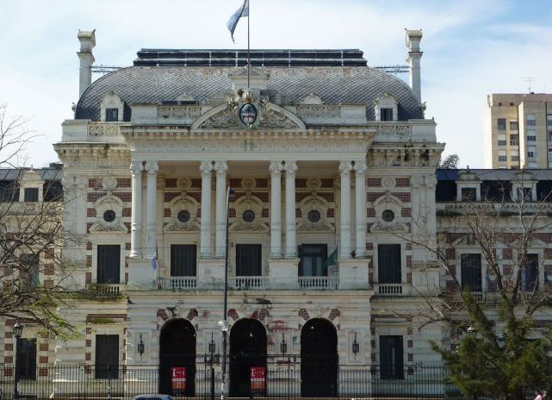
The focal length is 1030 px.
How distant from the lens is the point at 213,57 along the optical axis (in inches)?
2662

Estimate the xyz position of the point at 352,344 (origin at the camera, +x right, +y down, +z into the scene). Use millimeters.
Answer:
(4219, 7940, 56810)

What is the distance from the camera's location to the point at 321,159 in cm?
5932

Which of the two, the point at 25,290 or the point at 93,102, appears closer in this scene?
the point at 25,290

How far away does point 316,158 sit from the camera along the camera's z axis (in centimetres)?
5926

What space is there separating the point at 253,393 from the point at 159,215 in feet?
40.7

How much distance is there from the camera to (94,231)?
6161 centimetres

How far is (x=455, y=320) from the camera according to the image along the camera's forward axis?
61451 mm

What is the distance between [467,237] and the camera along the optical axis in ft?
213

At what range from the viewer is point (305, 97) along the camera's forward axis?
62344mm

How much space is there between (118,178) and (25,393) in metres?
14.0

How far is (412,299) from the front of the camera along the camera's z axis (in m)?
60.8

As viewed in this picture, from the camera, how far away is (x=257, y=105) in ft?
193

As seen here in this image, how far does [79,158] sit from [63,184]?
6.12 ft

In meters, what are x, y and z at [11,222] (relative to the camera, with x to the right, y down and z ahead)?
(-16.82, 1.45, 65.57)

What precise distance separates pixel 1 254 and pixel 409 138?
1165 inches

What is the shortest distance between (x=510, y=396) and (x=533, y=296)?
13.5 metres

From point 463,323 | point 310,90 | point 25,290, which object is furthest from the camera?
point 310,90

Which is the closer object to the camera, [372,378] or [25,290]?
[25,290]

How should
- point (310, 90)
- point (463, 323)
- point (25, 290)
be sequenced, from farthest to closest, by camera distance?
1. point (310, 90)
2. point (463, 323)
3. point (25, 290)

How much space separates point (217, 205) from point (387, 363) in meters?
13.7

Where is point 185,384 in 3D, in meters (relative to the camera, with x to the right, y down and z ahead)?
(-5.06, 10.33, 57.64)

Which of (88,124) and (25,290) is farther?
(88,124)
